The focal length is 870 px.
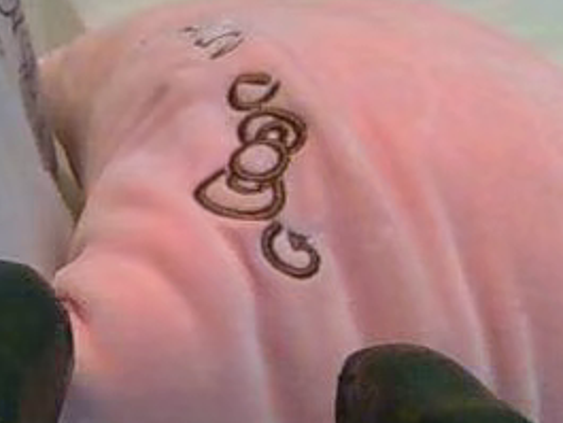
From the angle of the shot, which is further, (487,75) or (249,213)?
(487,75)

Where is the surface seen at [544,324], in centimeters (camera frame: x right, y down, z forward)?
(5.6, 2.5, 19.8)

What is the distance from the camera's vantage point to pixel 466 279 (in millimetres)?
195

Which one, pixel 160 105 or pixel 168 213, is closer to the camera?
pixel 168 213

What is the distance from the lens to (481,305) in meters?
0.194

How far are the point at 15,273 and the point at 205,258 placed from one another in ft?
0.290

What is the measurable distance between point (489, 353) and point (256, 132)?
7.4cm

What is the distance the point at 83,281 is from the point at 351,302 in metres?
0.057

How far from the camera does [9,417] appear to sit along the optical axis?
74 millimetres

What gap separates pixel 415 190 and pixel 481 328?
33 mm

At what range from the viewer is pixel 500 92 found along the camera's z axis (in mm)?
240

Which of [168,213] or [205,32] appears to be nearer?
[168,213]

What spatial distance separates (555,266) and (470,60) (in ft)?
0.243

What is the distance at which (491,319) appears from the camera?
194 millimetres

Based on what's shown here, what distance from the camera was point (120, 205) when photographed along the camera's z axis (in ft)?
0.657

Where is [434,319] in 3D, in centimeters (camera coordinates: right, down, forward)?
(3.1, 2.3, 19.0)

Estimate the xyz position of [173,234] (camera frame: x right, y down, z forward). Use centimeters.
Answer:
(-2.4, 0.5, 18.8)

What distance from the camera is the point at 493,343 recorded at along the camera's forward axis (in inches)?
7.60

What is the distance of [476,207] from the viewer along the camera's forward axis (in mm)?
205

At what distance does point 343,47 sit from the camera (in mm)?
246

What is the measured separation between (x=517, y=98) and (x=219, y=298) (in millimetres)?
106
